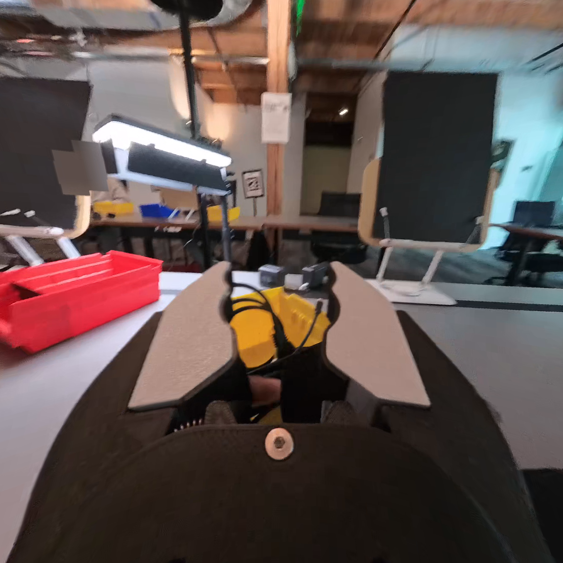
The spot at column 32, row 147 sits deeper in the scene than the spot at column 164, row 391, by 0.61 meters.
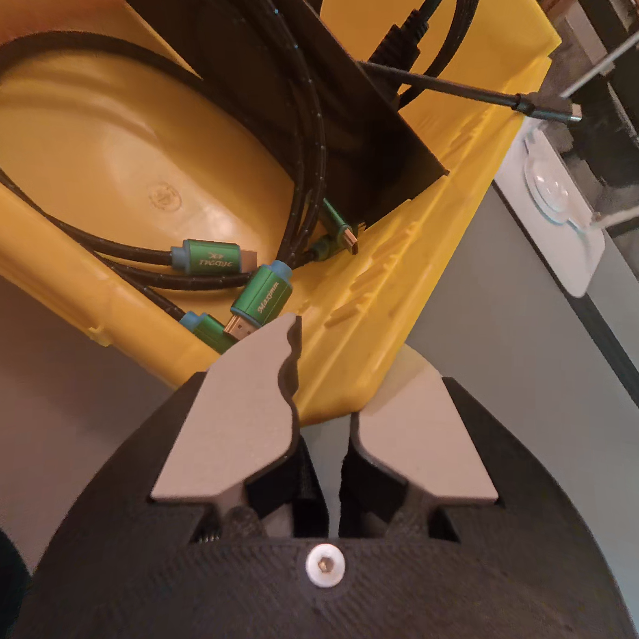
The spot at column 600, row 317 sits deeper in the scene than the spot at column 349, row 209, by 0.17 meters.
